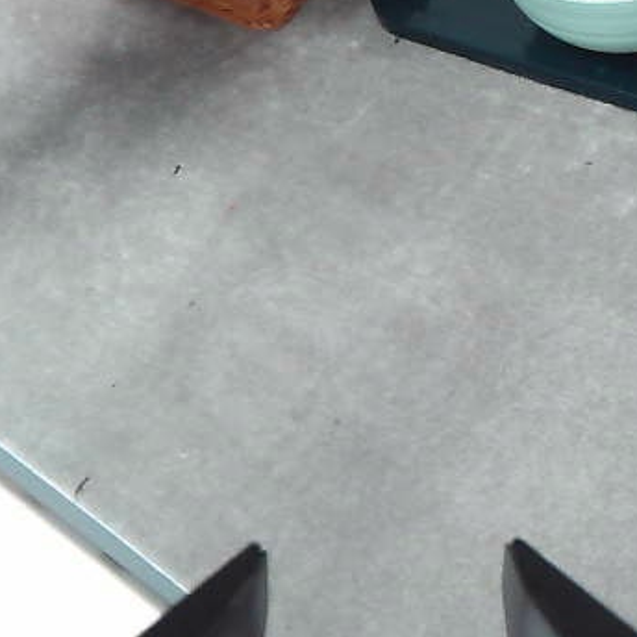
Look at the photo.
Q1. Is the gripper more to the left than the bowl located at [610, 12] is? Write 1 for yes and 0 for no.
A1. 1

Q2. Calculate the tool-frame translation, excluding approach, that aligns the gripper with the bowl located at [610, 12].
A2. Right 7.8 cm, up 8.3 cm.

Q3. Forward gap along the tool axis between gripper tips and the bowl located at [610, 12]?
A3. 20.9 cm.

